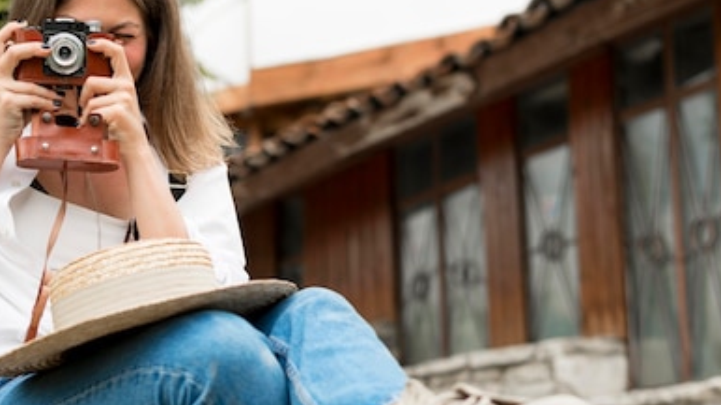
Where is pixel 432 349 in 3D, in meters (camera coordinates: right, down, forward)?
(0.42, 0.87, 8.56)

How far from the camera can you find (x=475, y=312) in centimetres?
825

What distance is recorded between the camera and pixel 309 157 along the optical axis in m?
8.42

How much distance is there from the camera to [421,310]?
28.4ft

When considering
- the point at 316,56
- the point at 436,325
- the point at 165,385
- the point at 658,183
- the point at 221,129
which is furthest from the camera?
the point at 316,56

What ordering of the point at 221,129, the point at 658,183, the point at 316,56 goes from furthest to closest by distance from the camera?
the point at 316,56 > the point at 658,183 > the point at 221,129

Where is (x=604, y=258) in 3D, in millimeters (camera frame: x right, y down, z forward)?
(1222, 283, 7356)

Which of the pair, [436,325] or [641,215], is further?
[436,325]

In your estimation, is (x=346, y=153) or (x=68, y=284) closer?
(x=68, y=284)

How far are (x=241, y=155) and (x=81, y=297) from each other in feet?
22.9

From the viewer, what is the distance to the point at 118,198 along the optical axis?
2735 millimetres

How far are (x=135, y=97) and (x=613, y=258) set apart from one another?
198 inches

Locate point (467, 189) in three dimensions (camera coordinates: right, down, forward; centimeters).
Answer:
(61, -7, 833)

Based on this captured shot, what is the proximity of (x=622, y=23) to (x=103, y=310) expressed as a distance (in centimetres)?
498

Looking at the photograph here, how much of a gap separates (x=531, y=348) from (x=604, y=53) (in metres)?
1.55

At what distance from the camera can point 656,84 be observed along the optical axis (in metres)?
7.19

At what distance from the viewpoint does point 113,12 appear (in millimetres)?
2706

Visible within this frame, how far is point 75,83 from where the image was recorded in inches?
99.9

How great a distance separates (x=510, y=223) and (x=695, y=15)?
1.55m

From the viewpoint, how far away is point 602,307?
24.2ft

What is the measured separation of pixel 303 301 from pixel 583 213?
5.35 m

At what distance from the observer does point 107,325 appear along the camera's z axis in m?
2.17

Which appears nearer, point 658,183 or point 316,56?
point 658,183
